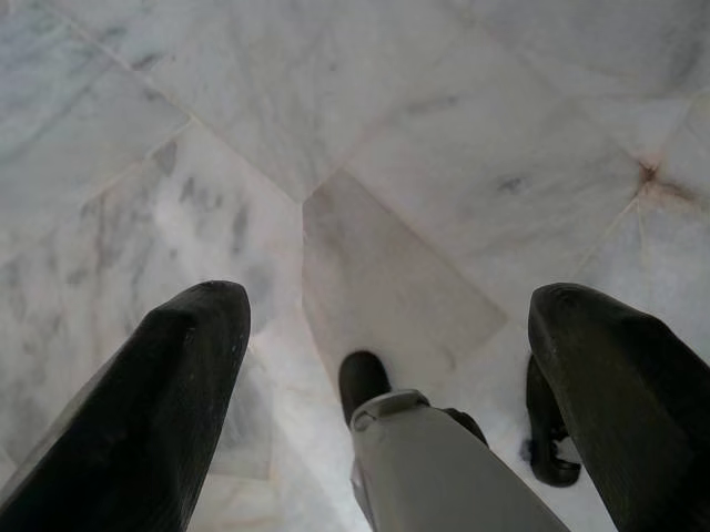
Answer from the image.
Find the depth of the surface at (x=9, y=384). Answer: 66.7 cm
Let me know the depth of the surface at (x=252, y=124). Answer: 69.6 cm
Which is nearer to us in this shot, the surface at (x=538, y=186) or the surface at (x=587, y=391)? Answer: the surface at (x=587, y=391)
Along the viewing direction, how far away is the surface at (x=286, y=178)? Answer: 68.7 cm
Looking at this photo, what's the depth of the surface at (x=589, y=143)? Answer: 69.4 cm
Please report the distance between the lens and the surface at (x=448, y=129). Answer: 69.5 cm
